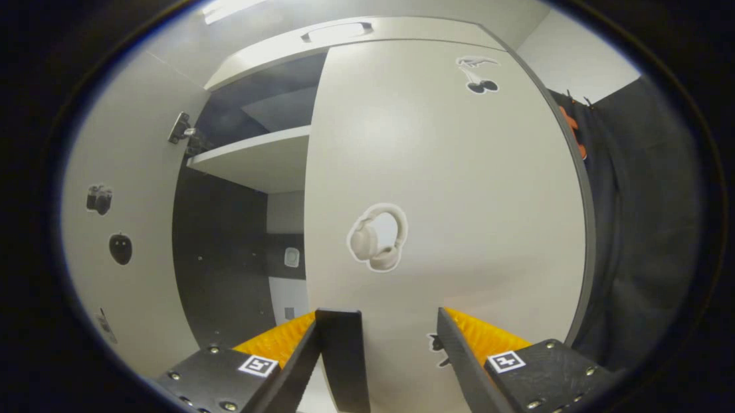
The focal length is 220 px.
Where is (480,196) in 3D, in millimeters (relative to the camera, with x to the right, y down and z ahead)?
(83, -10, 141)

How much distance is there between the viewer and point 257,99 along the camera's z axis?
0.31m

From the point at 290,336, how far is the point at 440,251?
11.7 cm

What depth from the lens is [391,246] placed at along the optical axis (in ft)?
0.47

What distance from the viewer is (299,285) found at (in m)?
0.43

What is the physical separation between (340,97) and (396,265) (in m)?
0.17

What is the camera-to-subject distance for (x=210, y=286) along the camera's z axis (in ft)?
0.86

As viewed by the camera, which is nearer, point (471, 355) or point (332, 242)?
point (471, 355)

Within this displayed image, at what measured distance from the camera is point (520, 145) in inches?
5.68

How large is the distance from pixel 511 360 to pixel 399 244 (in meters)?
0.11

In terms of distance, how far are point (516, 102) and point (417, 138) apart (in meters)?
0.13

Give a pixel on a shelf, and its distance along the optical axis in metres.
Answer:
(254, 157), 0.258 metres

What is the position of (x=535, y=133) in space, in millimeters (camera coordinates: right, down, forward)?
(157, -83, 144)

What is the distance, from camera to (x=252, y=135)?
39.5cm

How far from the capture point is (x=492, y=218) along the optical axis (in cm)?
13.7

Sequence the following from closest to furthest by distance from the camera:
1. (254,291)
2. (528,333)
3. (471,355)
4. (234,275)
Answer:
(471,355) → (528,333) → (234,275) → (254,291)

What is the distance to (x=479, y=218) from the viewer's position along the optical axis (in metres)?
0.14

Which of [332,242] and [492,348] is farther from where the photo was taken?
[332,242]
